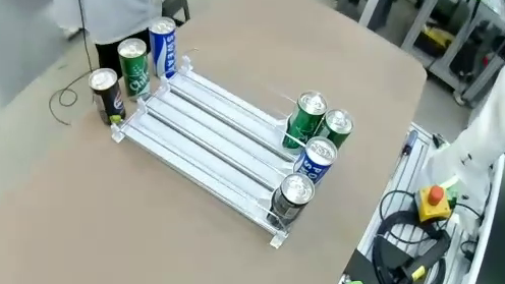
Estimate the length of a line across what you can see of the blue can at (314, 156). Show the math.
Actual span ≈ 4.7 cm
Opposite edges: (303, 150), (329, 166)
Apparent span = sqrt((329 - 303)^2 + (166 - 150)^2) = 31 px
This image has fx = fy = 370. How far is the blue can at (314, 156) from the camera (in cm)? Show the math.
Distance = focal length * actual span / apparent span = 370 * 4.7 / 31 = 56.1 cm
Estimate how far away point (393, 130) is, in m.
0.76
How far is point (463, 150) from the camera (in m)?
0.74
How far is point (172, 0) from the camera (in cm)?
159.7
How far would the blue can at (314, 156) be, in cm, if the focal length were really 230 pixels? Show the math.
Distance = focal length * actual span / apparent span = 230 * 4.7 / 31 = 34.9 cm
